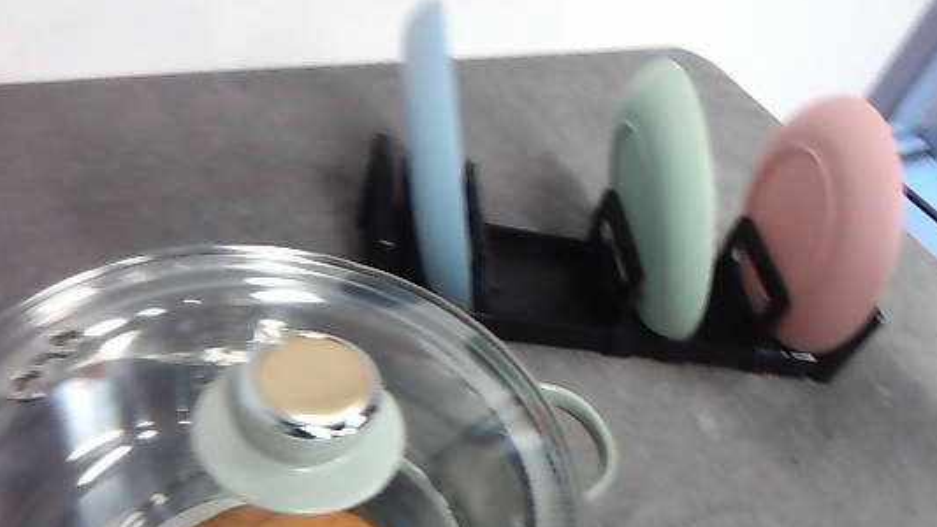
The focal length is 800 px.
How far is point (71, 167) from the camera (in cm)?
55.7
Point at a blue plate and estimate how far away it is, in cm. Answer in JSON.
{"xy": [435, 150], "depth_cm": 44.0}
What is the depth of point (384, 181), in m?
0.565
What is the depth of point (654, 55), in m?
1.037
